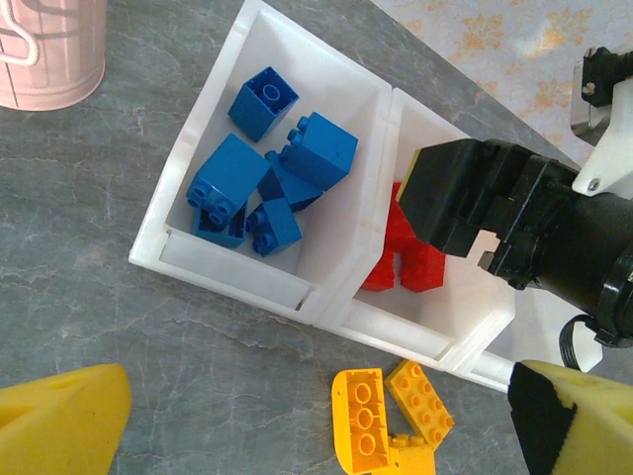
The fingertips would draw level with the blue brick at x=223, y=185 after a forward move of 5.7 in.
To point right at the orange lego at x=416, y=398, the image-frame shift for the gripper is down.
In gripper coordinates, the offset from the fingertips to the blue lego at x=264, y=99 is 1.5 in to the left, 1.6 in up and 8.8 in forward.
